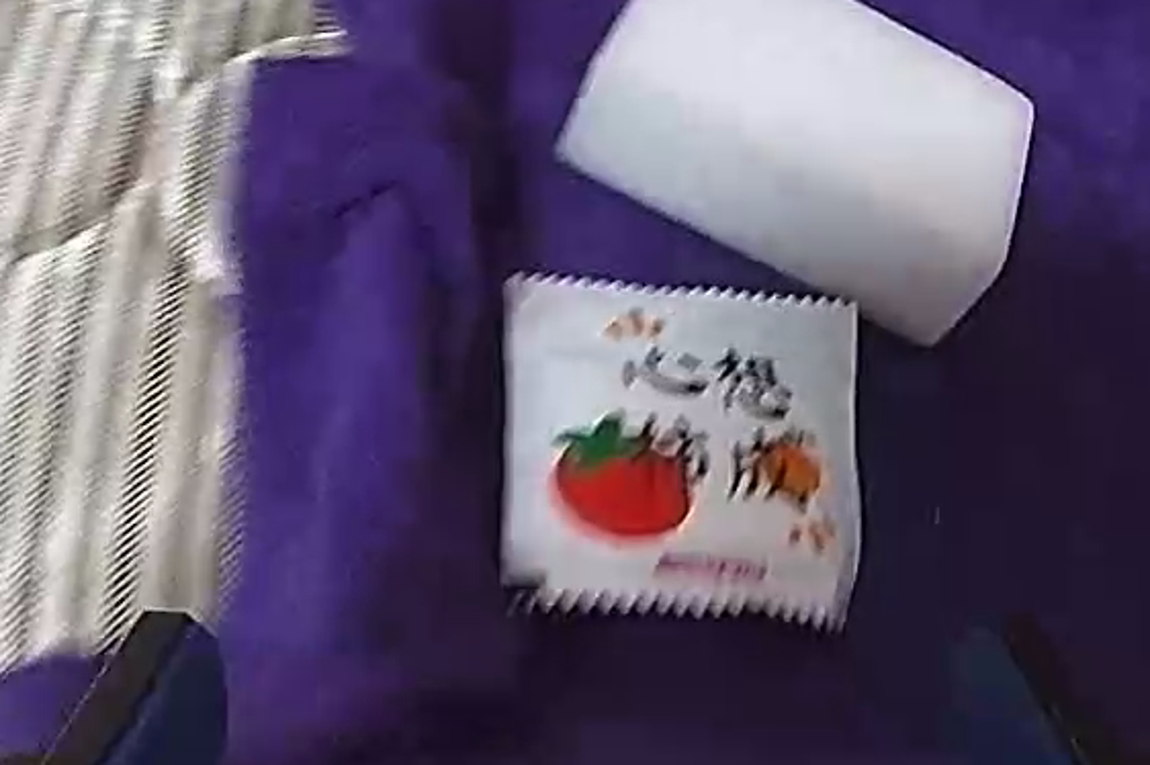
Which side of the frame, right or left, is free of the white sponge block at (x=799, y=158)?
left
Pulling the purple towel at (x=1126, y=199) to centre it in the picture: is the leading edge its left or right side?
left
